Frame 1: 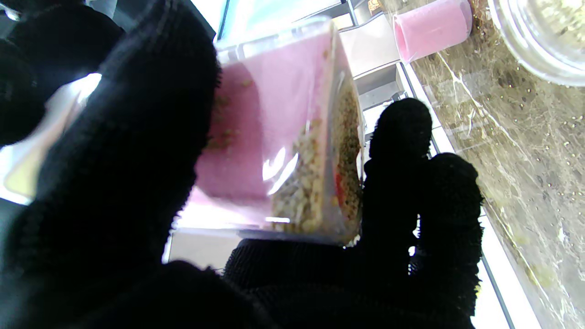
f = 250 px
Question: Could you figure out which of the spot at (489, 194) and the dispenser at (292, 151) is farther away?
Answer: The spot at (489, 194)

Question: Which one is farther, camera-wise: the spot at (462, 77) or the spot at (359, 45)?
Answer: The spot at (359, 45)

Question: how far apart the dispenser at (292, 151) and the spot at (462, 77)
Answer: 0.402 m

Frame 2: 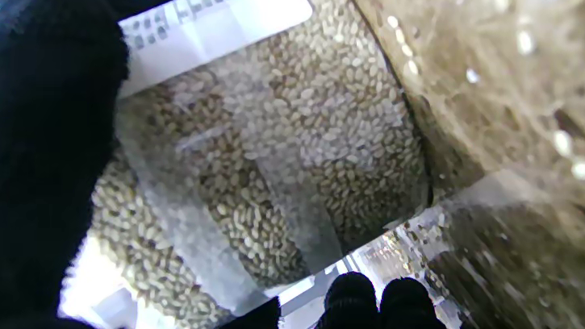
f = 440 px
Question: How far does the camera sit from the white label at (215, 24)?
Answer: 0.090 m

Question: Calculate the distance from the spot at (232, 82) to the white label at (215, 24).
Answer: 0.014 m

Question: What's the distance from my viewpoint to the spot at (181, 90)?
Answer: 0.084 m

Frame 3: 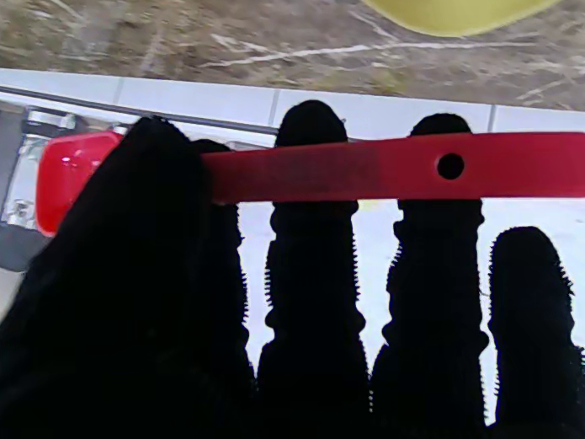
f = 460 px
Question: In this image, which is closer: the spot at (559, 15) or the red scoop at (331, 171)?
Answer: The red scoop at (331, 171)

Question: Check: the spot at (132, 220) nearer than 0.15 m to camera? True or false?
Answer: True

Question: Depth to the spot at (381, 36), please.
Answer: 0.321 m

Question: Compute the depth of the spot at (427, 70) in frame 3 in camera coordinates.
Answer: 0.356 m

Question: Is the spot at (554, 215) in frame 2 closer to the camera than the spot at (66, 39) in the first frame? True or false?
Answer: True

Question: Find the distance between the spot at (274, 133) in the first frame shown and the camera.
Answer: 0.080 m

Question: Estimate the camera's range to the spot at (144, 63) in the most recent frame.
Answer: 0.460 m

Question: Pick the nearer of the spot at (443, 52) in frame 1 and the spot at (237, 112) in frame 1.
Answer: The spot at (237, 112) in frame 1

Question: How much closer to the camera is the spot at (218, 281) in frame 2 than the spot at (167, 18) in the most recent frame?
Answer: 0.266 m

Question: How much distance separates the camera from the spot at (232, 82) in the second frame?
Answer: 0.087 m

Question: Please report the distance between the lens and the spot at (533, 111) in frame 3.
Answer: 0.383 m

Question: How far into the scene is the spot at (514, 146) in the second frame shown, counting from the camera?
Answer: 0.062 m

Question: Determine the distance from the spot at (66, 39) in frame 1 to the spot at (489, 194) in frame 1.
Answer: 0.549 m

